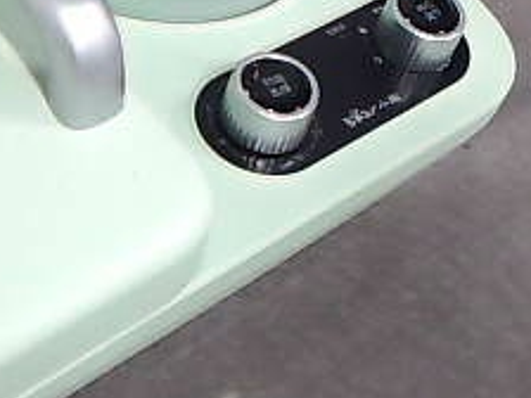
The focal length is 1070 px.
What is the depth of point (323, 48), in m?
0.424
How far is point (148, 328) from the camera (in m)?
0.342
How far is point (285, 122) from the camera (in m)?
0.371
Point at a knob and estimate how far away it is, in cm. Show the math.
Position in the image: (271, 88)
Endpoints: (254, 152), (283, 55)
Apparent size = √((283 - 254)² + (152 - 55)²) = 101 px
Actual size ≈ 3.8 cm
Distance from the camera = focal length · actual size / apparent size = 1070 · 3.8 / 101 = 40.3 cm
